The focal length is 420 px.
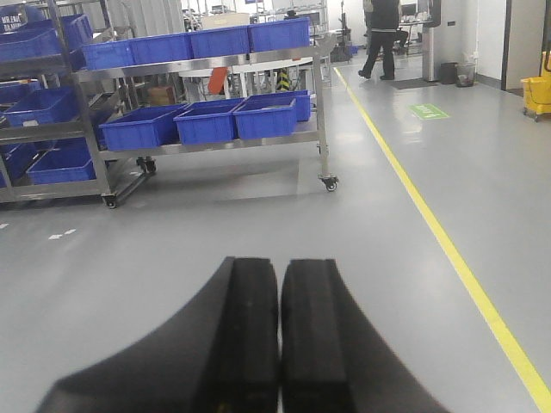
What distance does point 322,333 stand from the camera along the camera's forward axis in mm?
82

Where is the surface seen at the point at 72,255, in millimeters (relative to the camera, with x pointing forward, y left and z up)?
(2261, 1026, -369)

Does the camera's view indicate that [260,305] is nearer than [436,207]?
Yes

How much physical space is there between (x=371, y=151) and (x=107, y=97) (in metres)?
2.099

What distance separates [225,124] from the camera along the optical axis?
249.0cm

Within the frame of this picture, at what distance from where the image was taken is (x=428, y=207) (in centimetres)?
225.7

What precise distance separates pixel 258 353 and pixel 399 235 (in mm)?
2049

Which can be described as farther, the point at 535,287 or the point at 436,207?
the point at 436,207

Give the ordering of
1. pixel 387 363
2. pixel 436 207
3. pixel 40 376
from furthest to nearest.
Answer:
pixel 436 207 > pixel 40 376 > pixel 387 363

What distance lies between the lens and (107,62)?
2.570m

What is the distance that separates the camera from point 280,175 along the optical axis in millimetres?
3053

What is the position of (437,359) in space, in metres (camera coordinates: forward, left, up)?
(1.289, -0.515, -0.522)

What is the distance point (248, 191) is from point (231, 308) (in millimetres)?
2740

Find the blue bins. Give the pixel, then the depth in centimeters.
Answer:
[266,117], 244.7 centimeters

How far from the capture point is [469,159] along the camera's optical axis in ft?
9.408

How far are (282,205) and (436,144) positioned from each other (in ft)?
4.771

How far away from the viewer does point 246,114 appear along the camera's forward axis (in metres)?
2.449

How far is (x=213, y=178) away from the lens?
316.2cm
